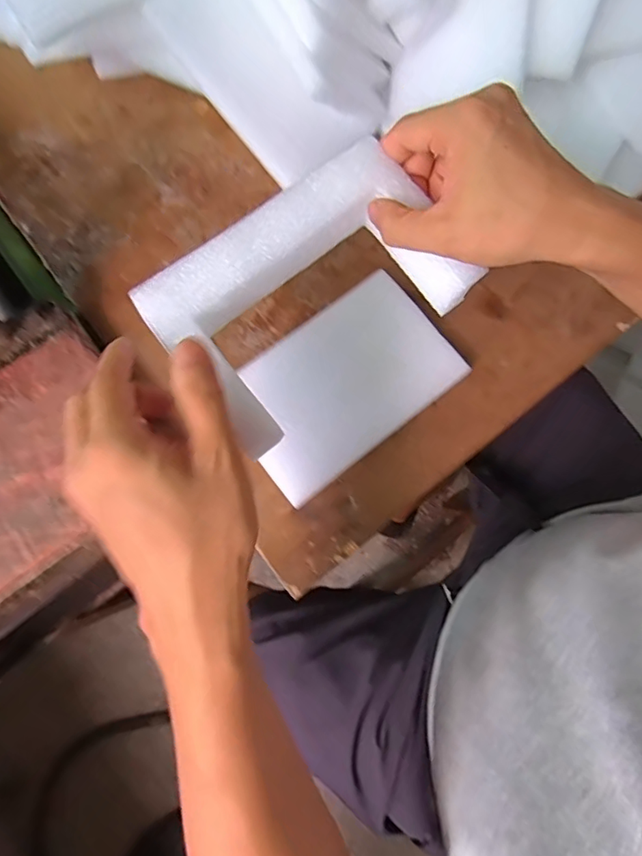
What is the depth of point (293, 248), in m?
0.29
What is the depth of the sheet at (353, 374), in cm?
40.4
